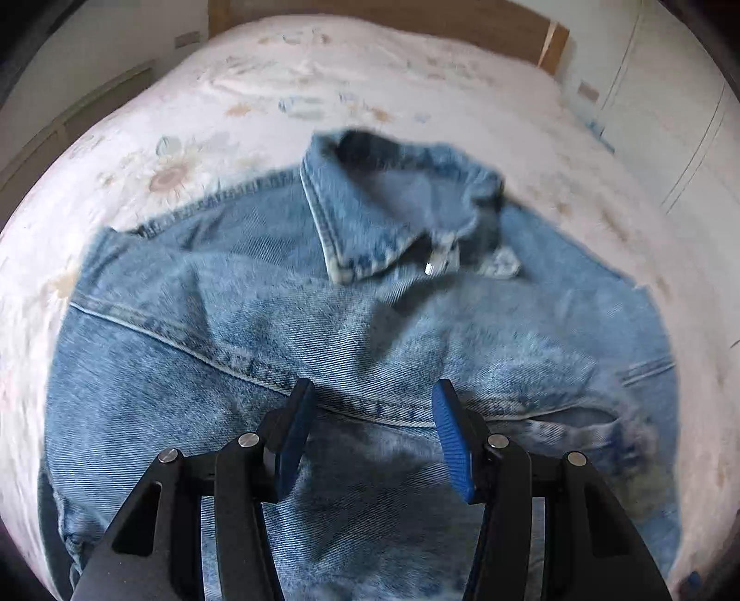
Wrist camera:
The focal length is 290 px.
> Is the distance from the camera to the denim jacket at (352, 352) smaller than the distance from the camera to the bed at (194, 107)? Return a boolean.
true
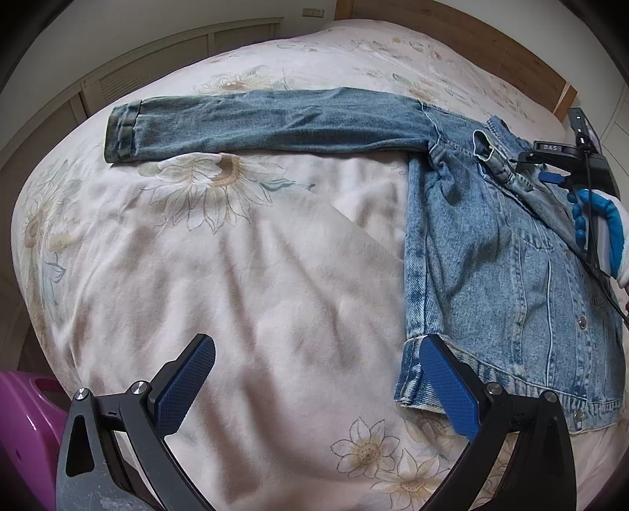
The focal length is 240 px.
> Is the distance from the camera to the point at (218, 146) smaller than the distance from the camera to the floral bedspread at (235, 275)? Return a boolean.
false
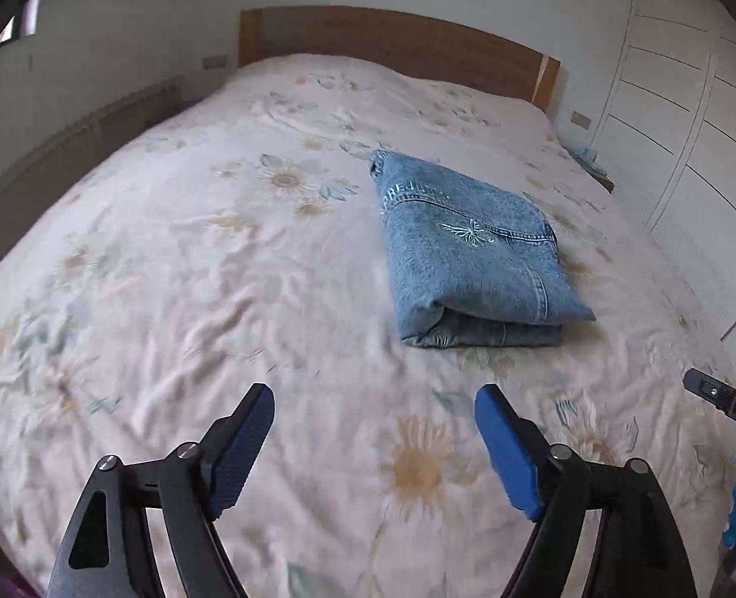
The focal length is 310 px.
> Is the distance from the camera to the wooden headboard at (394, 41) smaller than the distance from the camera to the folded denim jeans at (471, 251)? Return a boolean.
false
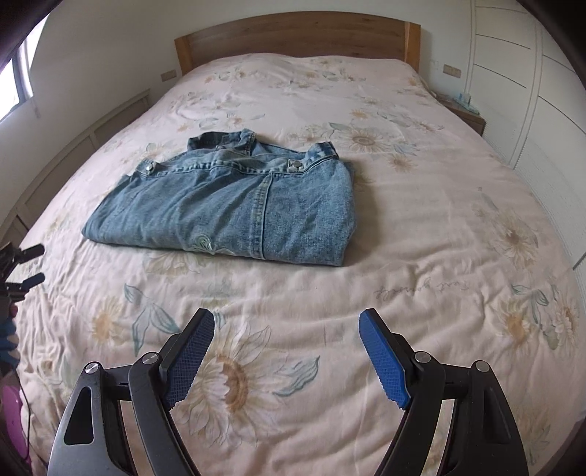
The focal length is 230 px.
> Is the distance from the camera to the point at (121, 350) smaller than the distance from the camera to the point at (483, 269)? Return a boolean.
true
